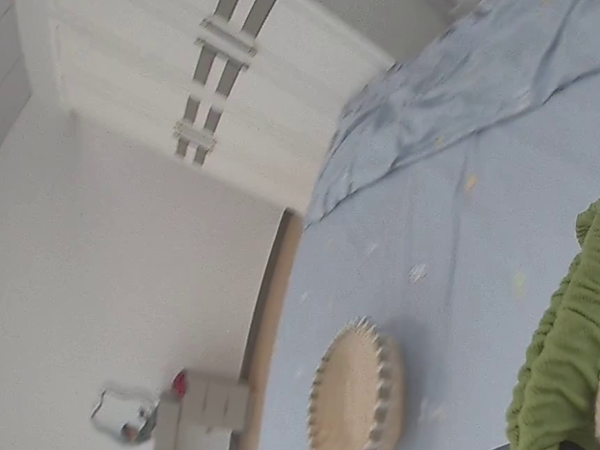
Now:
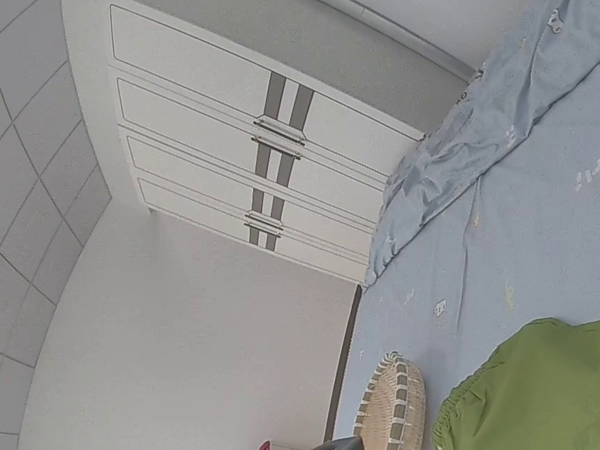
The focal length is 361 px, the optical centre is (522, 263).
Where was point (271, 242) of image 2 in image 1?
[199, 157]
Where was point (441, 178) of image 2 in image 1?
[424, 123]
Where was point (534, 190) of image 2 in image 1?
[552, 170]
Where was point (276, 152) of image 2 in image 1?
[221, 58]
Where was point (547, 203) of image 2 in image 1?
[570, 190]
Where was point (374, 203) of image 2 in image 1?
[323, 127]
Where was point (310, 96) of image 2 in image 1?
[271, 0]
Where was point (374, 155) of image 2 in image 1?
[332, 76]
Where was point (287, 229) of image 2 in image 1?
[220, 145]
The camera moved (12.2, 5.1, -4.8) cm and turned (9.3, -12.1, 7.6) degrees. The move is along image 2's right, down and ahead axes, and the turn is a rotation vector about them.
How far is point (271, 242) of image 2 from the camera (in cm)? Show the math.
Same point in image 1: (199, 157)
Lens distortion: too large to triangulate
Estimated depth ~ 205.3 cm
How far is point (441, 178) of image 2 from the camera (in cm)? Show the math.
Same point in image 1: (424, 123)
Lens distortion: too large to triangulate
Estimated depth ~ 87.7 cm
